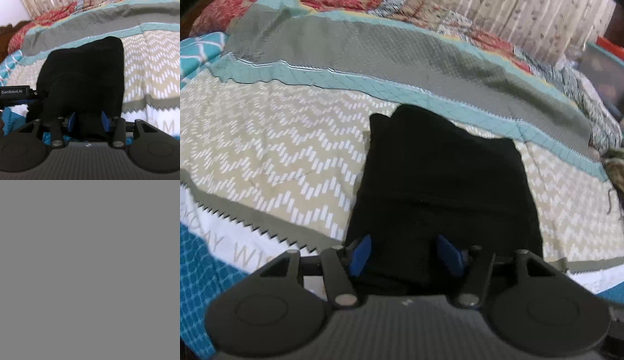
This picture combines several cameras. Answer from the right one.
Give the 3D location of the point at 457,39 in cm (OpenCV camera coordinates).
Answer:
(15.6, -46.3, 49.3)

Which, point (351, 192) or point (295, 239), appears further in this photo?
point (351, 192)

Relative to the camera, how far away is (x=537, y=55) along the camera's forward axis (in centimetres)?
95.7

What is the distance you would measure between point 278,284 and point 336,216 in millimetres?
130

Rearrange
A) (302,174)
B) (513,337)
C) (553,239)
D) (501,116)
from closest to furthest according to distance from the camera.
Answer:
(513,337) < (302,174) < (553,239) < (501,116)

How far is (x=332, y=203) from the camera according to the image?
7.66 inches

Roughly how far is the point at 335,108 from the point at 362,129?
0.218 ft

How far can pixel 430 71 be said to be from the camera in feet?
1.54

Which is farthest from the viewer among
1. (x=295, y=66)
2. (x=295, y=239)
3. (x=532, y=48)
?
(x=532, y=48)

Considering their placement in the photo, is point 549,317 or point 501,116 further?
point 501,116

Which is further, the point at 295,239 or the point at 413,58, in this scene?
the point at 413,58

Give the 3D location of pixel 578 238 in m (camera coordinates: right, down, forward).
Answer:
(0.288, 0.080, 0.249)

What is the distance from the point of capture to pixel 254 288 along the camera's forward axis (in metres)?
0.05

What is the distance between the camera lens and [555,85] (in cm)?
67.4

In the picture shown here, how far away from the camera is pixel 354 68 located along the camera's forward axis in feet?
1.31

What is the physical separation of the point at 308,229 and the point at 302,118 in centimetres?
17.8

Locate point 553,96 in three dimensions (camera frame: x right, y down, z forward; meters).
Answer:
(0.511, -0.330, 0.527)

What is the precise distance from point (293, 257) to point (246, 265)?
0.10 m

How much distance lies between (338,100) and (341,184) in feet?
0.58

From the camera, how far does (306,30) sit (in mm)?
395

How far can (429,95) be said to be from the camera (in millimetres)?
399

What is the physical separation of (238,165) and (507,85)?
2.155 feet

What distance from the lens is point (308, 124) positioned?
0.826 ft
